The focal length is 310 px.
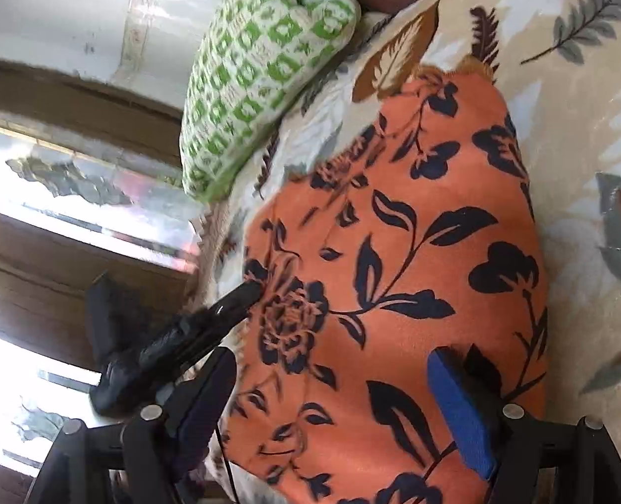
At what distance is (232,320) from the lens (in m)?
0.23

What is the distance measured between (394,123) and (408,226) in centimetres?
7.5

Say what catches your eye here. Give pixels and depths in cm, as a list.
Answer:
- green checked pillow (263, 65): 38.7 cm
- orange floral garment (398, 264): 14.0 cm

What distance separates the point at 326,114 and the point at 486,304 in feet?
1.13

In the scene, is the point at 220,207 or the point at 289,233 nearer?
the point at 289,233

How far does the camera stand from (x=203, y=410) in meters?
0.08

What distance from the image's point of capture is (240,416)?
230 millimetres

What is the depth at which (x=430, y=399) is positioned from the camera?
106mm

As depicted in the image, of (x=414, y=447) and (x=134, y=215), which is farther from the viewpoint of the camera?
(x=134, y=215)

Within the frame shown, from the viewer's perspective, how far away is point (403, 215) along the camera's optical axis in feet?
0.48

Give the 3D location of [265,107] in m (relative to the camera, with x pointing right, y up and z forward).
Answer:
(-0.074, 0.230, 0.445)

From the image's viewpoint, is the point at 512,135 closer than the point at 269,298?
Yes

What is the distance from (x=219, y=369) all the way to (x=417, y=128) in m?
0.15

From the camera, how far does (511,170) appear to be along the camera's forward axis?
0.369ft

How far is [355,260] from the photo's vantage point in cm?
16.8

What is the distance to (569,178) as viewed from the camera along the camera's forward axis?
0.386 ft

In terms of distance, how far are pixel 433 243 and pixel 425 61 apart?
230 millimetres

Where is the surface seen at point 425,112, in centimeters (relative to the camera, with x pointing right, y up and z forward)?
(6.3, 7.9, 14.9)
